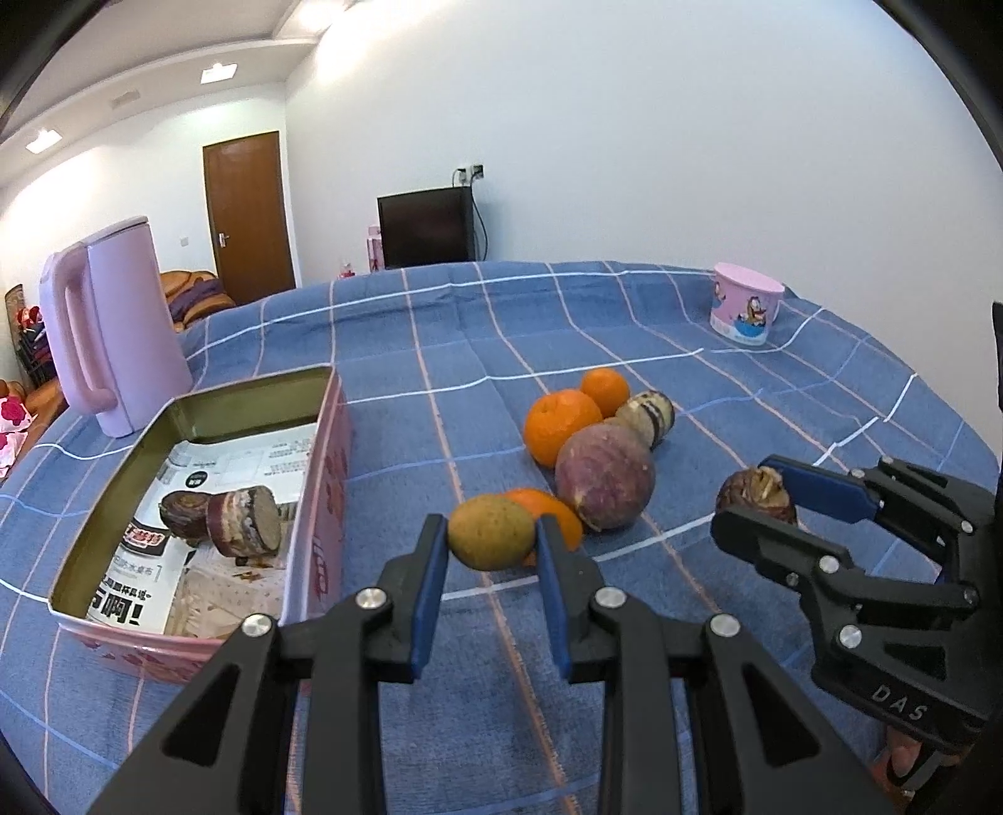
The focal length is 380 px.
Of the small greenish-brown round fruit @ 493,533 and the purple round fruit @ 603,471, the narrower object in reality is the small greenish-brown round fruit.
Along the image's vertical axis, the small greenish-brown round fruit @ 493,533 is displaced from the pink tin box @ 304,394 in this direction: down.
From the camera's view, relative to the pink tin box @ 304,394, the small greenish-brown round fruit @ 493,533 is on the right.
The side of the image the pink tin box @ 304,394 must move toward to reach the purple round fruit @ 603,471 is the right.
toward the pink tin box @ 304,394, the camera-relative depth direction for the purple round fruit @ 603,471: farther
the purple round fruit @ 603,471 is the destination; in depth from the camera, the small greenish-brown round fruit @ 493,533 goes farther
